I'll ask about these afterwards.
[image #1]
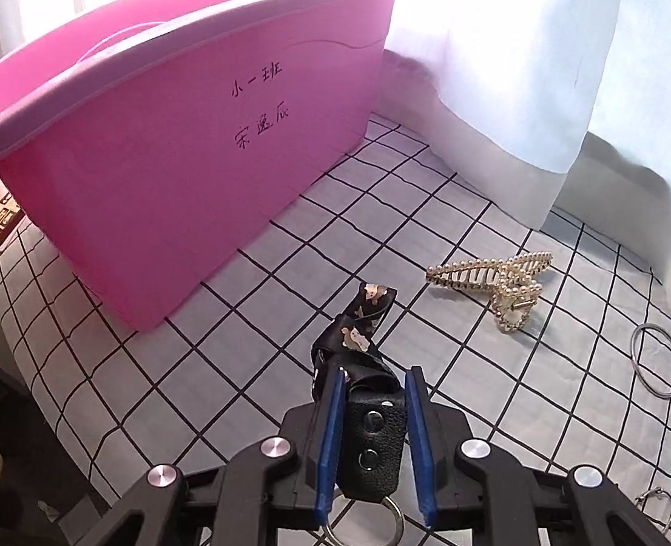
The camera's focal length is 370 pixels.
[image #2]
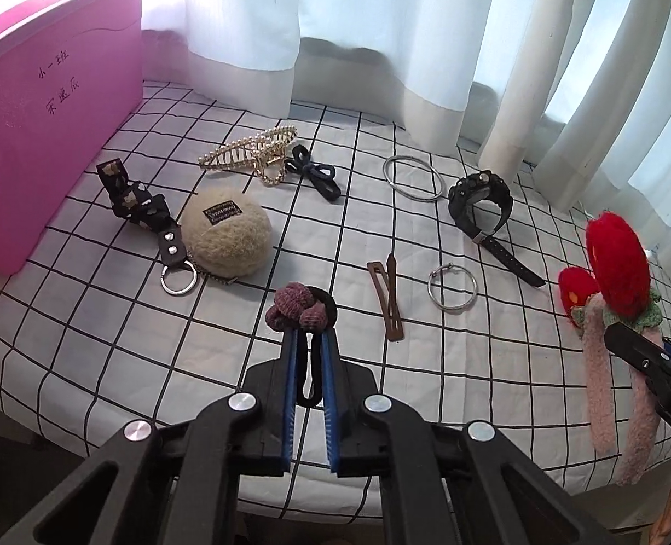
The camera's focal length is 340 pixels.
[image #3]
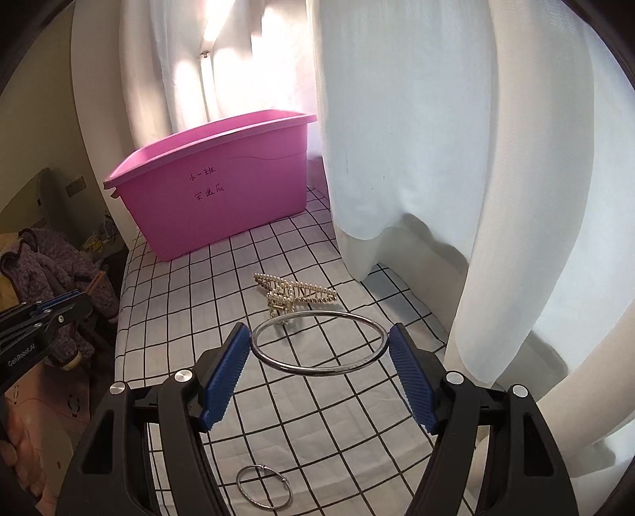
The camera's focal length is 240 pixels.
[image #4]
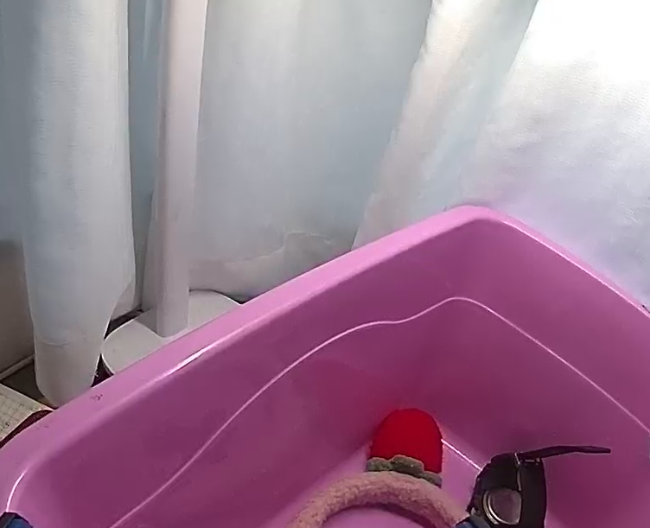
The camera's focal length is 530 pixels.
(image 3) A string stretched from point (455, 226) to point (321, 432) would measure 24.6 cm.
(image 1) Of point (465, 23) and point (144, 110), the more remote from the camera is point (465, 23).
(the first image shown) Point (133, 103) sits 13.3 cm from the camera.
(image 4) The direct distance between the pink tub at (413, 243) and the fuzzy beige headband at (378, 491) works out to 17.0 cm.
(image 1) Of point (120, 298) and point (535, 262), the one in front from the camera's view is point (120, 298).
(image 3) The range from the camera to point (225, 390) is 8.0 cm.
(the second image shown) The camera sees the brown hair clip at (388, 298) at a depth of 26.6 cm.
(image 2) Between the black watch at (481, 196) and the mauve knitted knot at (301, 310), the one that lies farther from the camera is the black watch.
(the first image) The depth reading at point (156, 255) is 20.9 cm.
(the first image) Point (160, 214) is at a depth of 19.2 cm.
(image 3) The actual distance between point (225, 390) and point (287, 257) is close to 30.0 cm.
